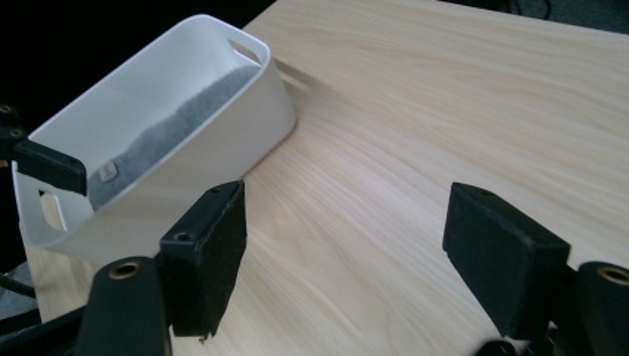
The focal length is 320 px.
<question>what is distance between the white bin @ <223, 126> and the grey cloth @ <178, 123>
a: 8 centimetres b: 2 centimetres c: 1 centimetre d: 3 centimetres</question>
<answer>a</answer>
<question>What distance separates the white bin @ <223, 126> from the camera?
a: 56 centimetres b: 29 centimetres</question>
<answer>b</answer>
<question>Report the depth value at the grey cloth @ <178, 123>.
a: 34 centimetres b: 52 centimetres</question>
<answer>a</answer>
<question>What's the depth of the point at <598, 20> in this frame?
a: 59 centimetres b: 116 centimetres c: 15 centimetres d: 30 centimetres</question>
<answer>b</answer>
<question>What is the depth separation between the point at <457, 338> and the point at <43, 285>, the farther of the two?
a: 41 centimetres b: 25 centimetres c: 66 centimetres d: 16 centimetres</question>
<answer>d</answer>
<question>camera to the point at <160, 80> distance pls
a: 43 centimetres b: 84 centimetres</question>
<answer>a</answer>
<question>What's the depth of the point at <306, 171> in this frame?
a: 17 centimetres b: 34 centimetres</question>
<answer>b</answer>
